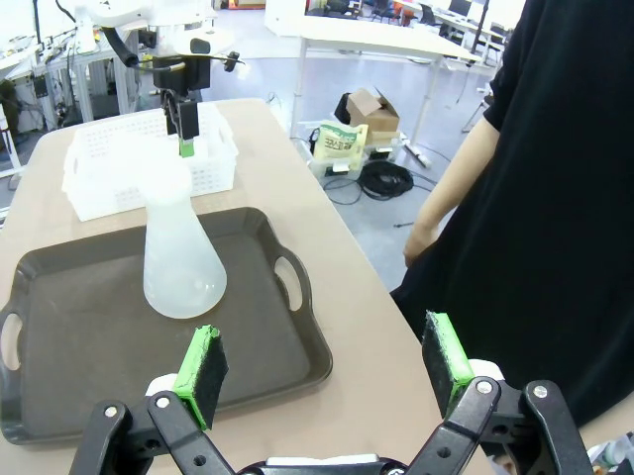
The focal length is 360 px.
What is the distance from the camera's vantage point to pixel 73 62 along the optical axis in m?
1.559

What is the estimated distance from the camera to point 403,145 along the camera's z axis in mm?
2573

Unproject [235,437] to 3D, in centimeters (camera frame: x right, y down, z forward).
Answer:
(-8.3, 19.2, 31.9)

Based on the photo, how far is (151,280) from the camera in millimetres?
373

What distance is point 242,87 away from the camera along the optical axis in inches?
124.27

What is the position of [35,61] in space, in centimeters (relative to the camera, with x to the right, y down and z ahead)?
(-177.8, -116.0, 152.8)

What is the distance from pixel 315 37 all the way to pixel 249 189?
133.6 centimetres

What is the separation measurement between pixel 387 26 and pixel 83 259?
2.388 m

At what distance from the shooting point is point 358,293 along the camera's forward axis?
1.536 feet

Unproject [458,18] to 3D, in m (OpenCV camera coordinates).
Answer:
(2.285, -3.726, 4.743)

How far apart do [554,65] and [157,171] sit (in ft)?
1.292

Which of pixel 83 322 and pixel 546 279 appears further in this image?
pixel 83 322

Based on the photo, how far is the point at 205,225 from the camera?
1.627 ft

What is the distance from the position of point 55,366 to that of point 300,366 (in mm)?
295

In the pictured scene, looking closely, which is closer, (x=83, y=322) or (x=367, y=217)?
(x=83, y=322)

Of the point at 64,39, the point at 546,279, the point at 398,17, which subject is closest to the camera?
the point at 546,279

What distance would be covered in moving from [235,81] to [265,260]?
130.09 inches

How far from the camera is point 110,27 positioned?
0.364 meters

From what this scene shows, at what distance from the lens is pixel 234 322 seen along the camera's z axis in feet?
1.349

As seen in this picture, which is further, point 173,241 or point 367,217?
point 367,217

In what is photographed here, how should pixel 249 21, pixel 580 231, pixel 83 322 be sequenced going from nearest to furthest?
pixel 580 231 < pixel 83 322 < pixel 249 21

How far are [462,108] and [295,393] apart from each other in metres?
3.795

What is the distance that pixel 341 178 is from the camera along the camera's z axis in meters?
2.134
